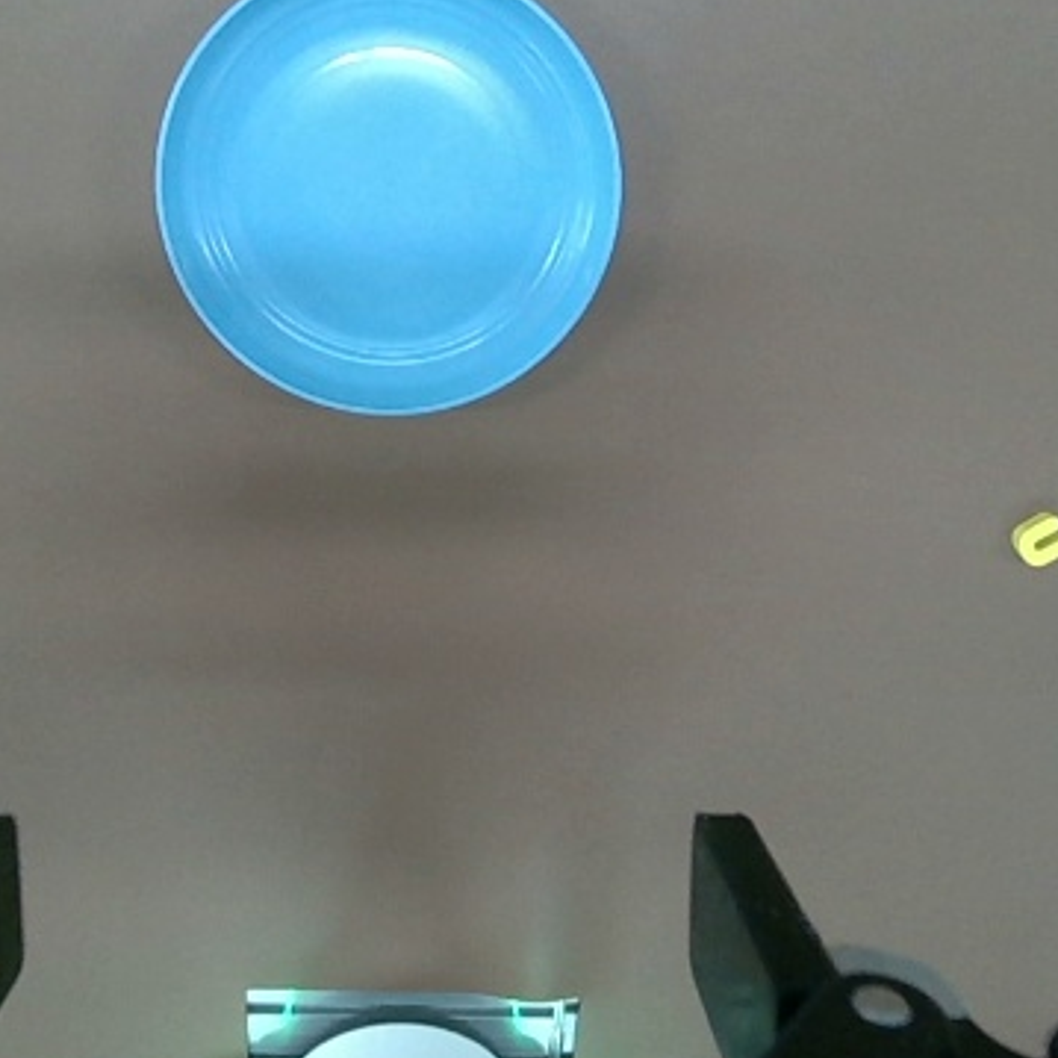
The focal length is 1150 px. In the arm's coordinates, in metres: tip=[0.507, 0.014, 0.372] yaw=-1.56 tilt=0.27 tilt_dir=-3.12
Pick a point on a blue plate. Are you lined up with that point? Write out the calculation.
Blue plate: at (393, 181)
Spot straight below the gripper: (402, 253)
Gap right in the picture ≈ -0.003 m
Gap up in the picture ≈ 0.032 m
Picture right, in the arm's axes = (cos(yaw), sin(yaw)) = (cos(-1.56), sin(-1.56)) = (0.011, -1.000)
Picture up, in the arm's axes = (-sin(yaw), cos(yaw)) = (1.000, 0.011)
Move = gap right × picture right + gap up × picture up = -0.003 × (0.011, -1.000) + 0.032 × (1.000, 0.011) = (0.032, 0.003) m
New position = tip + move = (0.507, 0.014) + (0.032, 0.003) = (0.539, 0.017) m
Distance to move = √(0.032² + 0.003²) = 0.032 m
Lined up (within 0.02 m)? 0.032 ≥ 0.02, so no
